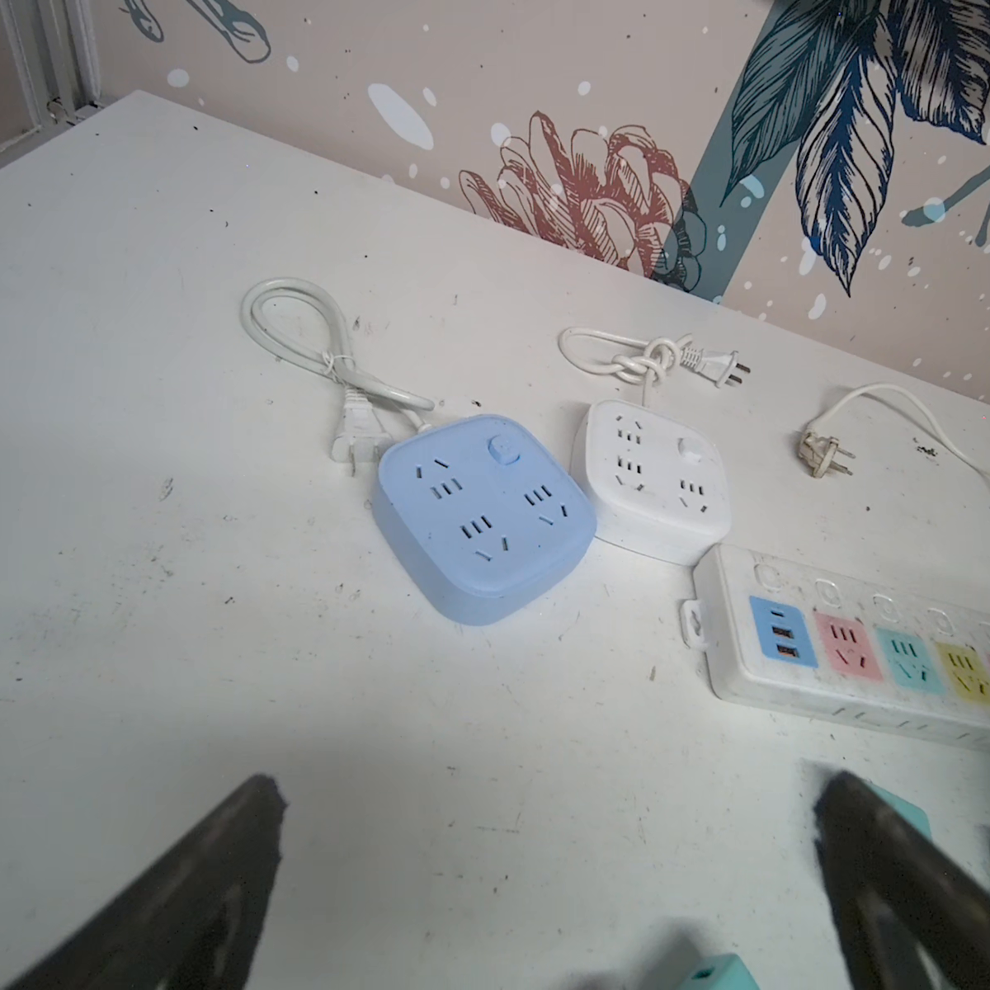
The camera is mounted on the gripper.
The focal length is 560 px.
Is the long white power strip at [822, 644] closer to the image's left edge than to its right edge?
Options: yes | no
Answer: no
If every pixel's x is replaced by image width minus x, does the long white power strip then sit to the right or left of the plug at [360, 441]?
Options: right | left
Answer: left
Would a small move of the gripper to the camera's left take it farther from the plug?
Options: no | yes
Answer: no
